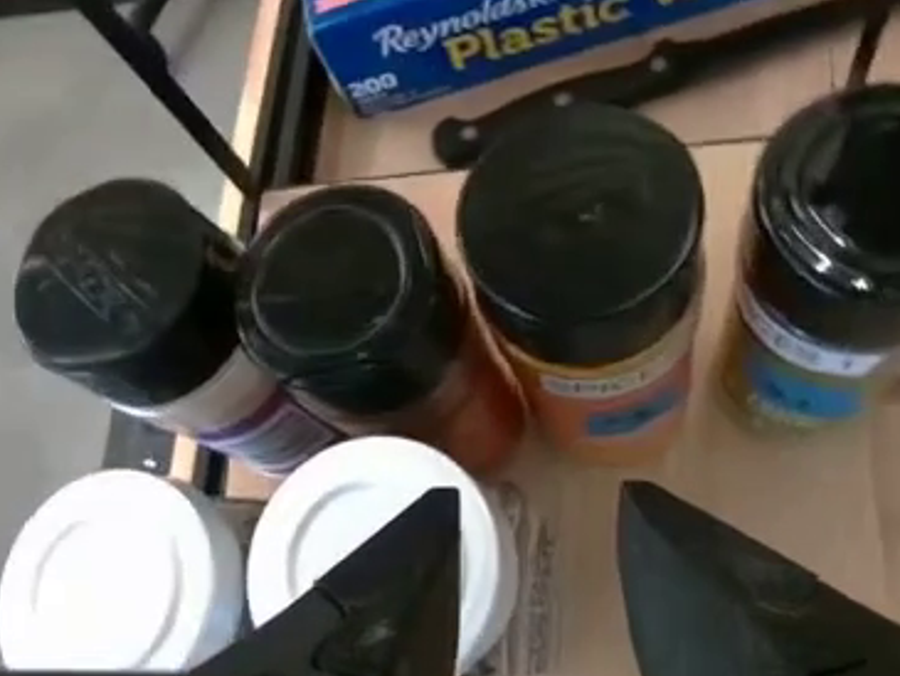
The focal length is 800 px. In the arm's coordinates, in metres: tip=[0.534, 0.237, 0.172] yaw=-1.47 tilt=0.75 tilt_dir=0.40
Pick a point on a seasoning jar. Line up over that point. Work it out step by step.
Seasoning jar: at (583, 186)
Going straight down, the gripper lands at: (647, 613)
Offset right in the image ≈ 0.006 m (measured parallel to the ground, though from here the point appears left of the landing spot)
Offset up in the image ≈ 0.061 m
Image right, in the arm's axes = (cos(yaw), sin(yaw)) = (cos(-1.47), sin(-1.47)) = (0.101, -0.995)
Image up, in the arm's axes = (-sin(yaw), cos(yaw)) = (0.995, 0.101)
Move = offset right × image right + offset up × image up = 0.006 × (0.101, -0.995) + 0.061 × (0.995, 0.101) = (0.061, 0.000) m
Target = tip + move = (0.534, 0.237) + (0.061, 0.000) = (0.595, 0.237) m
Length of the move = √(0.061² + 0.000²) = 0.061 m
Lined up before moving (within 0.02 m)? 0.061 ≥ 0.02, so no
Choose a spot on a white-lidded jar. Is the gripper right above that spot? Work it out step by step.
White-lidded jar: at (117, 598)
Going straight down, the gripper lands at: (647, 613)
Offset right in the image ≈ -0.079 m
Offset up in the image ≈ -0.007 m
Image right, in the arm's axes = (cos(yaw), sin(yaw)) = (cos(-1.47), sin(-1.47)) = (0.101, -0.995)
Image up, in the arm's axes = (-sin(yaw), cos(yaw)) = (0.995, 0.101)
Move = offset right × image right + offset up × image up = -0.079 × (0.101, -0.995) + (-0.007) × (0.995, 0.101) = (-0.015, 0.078) m
Target = tip + move = (0.534, 0.237) + (-0.015, 0.078) = (0.519, 0.315) m
Length of the move = √((-0.015)² + 0.078²) = 0.079 m
Lined up (within 0.02 m)? 0.079 ≥ 0.02, so no
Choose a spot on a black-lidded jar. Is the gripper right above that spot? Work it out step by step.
Black-lidded jar: at (891, 191)
Going straight down, the gripper lands at: (647, 613)
Offset right in the image ≈ 0.057 m
Offset up in the image ≈ 0.056 m
Image right, in the arm's axes = (cos(yaw), sin(yaw)) = (cos(-1.47), sin(-1.47)) = (0.101, -0.995)
Image up, in the arm's axes = (-sin(yaw), cos(yaw)) = (0.995, 0.101)
Move = offset right × image right + offset up × image up = 0.057 × (0.101, -0.995) + 0.056 × (0.995, 0.101) = (0.061, -0.051) m
Target = tip + move = (0.534, 0.237) + (0.061, -0.051) = (0.595, 0.186) m
Length of the move = √(0.061² + (-0.051)²) = 0.080 m
Lined up (within 0.02 m)? 0.080 ≥ 0.02, so no
